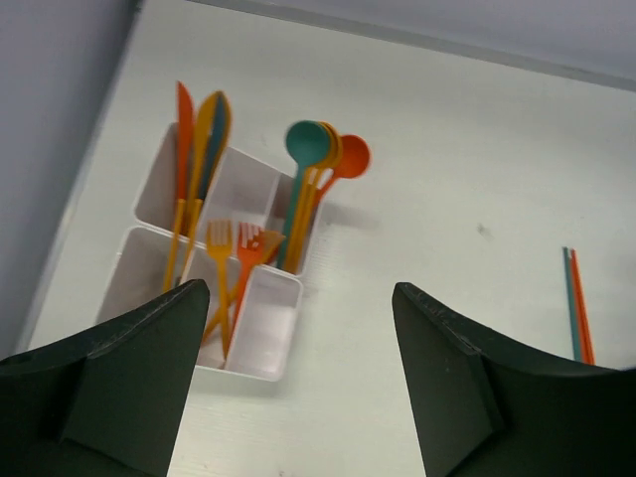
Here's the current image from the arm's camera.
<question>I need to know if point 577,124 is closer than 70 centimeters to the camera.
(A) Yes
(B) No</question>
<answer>A</answer>
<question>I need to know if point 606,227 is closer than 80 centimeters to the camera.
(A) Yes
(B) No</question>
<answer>A</answer>
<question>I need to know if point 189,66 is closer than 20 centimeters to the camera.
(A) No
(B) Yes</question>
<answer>A</answer>
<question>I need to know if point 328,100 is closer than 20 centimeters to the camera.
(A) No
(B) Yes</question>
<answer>A</answer>
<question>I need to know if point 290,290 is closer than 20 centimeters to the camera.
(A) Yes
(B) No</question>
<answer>B</answer>
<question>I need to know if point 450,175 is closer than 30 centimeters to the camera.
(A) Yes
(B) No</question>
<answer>B</answer>
